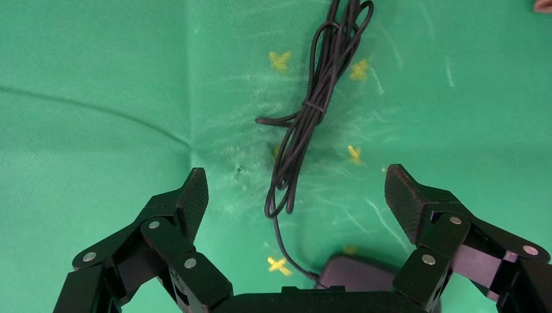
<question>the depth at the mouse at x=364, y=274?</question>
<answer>The mouse at x=364, y=274 has a depth from the camera of 219 mm.</answer>
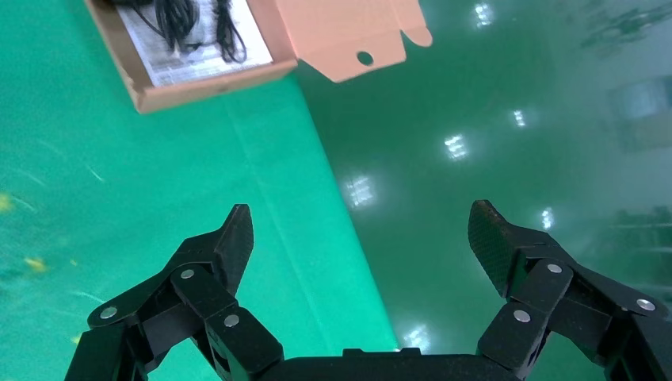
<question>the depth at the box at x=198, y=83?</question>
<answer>The box at x=198, y=83 has a depth from the camera of 358 mm.</answer>
